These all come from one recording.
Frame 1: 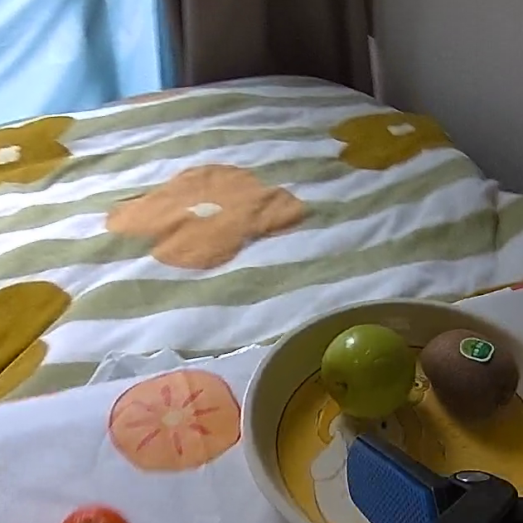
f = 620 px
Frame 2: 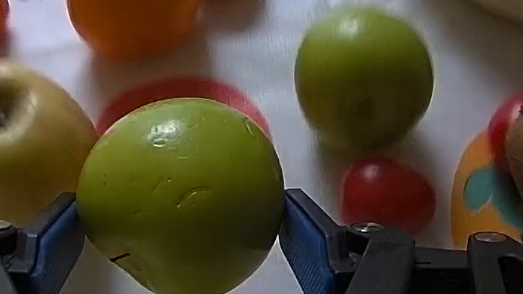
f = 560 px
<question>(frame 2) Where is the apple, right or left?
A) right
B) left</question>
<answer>B</answer>
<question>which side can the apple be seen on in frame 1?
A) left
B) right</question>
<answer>B</answer>
